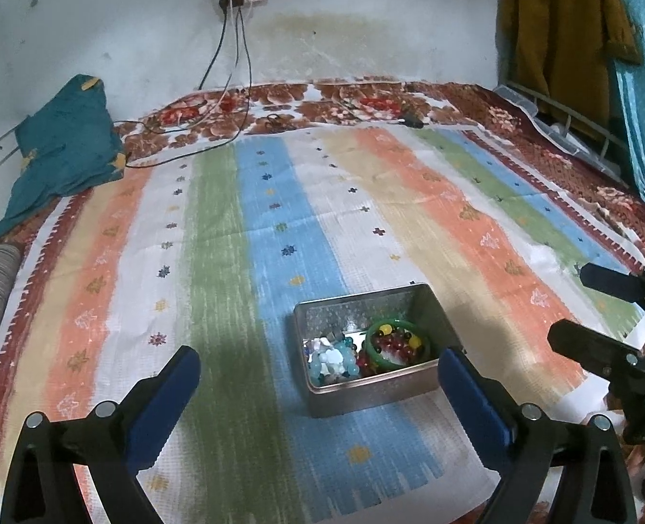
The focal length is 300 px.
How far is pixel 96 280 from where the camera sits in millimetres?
367

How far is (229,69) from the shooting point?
2.776 ft

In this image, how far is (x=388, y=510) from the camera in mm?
171

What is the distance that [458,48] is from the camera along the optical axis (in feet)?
3.057

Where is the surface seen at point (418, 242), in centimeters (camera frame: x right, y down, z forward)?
(14.7, -3.1, 43.5)

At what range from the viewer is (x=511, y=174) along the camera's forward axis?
25.87 inches

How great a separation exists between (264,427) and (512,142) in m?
1.127

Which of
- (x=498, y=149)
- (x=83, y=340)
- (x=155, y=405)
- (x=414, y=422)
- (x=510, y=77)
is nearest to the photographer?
(x=155, y=405)

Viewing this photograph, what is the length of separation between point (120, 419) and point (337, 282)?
33.1cm

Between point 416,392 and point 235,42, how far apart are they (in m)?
1.099

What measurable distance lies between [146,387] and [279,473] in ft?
0.638

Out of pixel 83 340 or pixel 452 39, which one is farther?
pixel 452 39

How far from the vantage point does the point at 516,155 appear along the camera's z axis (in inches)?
30.17

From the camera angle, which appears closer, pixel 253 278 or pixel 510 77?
pixel 253 278

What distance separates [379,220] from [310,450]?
35.5 centimetres

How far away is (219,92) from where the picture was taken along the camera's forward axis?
0.886 metres

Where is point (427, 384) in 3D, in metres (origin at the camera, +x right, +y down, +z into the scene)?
(0.100, 0.115, 0.251)

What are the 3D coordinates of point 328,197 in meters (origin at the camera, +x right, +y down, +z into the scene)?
(0.011, -0.115, 0.517)

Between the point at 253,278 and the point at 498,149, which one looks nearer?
the point at 253,278

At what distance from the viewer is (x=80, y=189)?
58.0cm

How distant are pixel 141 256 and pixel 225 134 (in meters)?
0.504

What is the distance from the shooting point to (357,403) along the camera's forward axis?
0.241m

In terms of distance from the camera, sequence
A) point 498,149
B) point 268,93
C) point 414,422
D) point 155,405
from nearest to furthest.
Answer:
1. point 155,405
2. point 414,422
3. point 498,149
4. point 268,93
